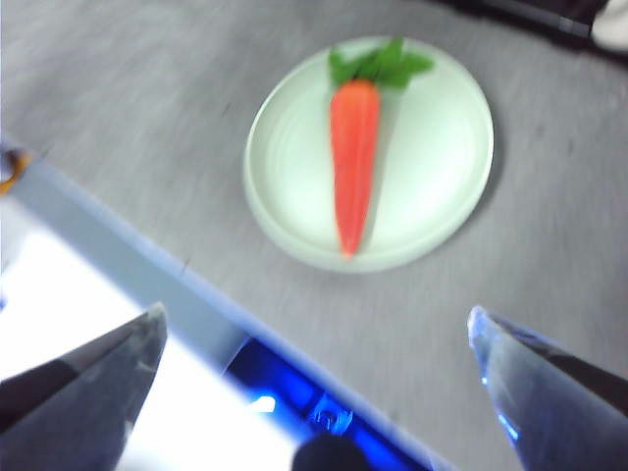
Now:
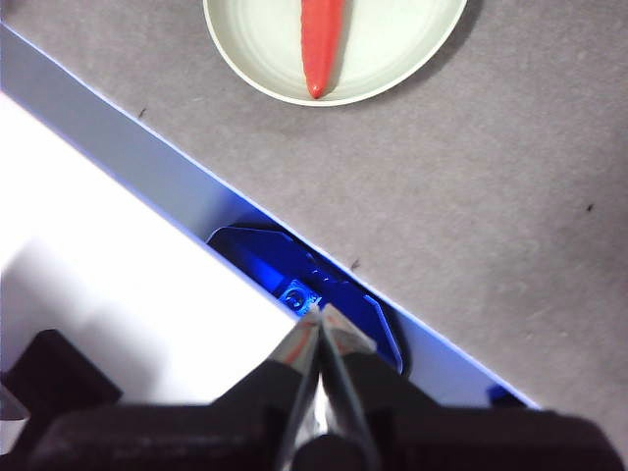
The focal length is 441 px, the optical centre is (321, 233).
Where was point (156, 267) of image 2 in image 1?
[191, 421]
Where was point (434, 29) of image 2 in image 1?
[459, 195]
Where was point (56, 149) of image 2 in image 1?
[103, 298]
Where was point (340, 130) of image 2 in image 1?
[373, 285]
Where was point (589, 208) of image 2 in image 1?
out of view
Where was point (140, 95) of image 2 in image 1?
[186, 247]
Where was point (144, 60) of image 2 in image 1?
[190, 216]
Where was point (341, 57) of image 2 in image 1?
[373, 216]
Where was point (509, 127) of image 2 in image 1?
[541, 286]
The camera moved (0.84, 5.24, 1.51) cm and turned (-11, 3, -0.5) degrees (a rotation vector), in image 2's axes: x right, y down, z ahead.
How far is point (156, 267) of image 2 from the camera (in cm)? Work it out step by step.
In image 1: (191, 421)
Lens distortion: small
Without the rotation = (191, 421) rotated by (11, -3, 0.5) degrees = (173, 328)
Parallax in y = 328 - 267 = 61 px
Pixels from centre = 328 - 233 = 95 px
Depth = (focal length · move down - pixels from centre · move ahead) / parallax = (441 · 5.24 - 95 · 1.51) / 61 = (2310.84 - 143.45) / 61 = 2167.39 / 61 = 35.5 cm
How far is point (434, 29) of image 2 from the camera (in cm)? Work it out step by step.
In image 1: (459, 195)
Lens distortion: small
Without the rotation = (459, 195) rotated by (11, -3, 0.5) degrees = (439, 110)
Parallax in y = 110 - 29 = 81 px
Pixels from centre = 110 - 233 = -123 px
Depth = (focal length · move down - pixels from centre · move ahead) / parallax = (441 · 5.24 - (-123) · 1.51) / 81 = (2310.84 - (-185.73)) / 81 = 2496.57 / 81 = 30.8 cm
